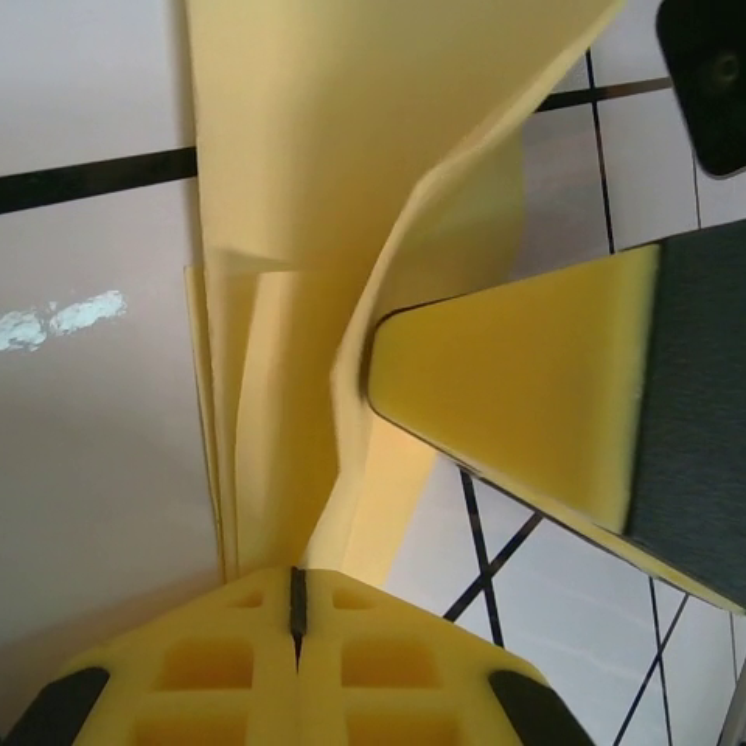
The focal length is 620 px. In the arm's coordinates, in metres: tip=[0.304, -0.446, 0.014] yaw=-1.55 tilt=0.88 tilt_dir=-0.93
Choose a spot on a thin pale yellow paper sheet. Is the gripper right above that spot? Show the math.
Thin pale yellow paper sheet: pixel (359, 120)
Spot straight below the gripper: (274, 591)
Error right in the image ≈ 0.014 m
Error up in the image ≈ 0.078 m
Image right, in the arm's axes = (cos(yaw), sin(yaw)) = (cos(-1.55), sin(-1.55)) = (0.021, -1.000)
Image up, in the arm's axes = (-sin(yaw), cos(yaw)) = (1.000, 0.021)
Move = error right × image right + error up × image up = 0.014 × (0.021, -1.000) + 0.078 × (1.000, 0.021) = (0.078, -0.012) m
New position = tip + move = (0.304, -0.446) + (0.078, -0.012) = (0.382, -0.458) m
Distance to move = √(0.078² + (-0.012)²) = 0.079 m
Lined up (within 0.02 m)? 0.079 ≥ 0.02, so no
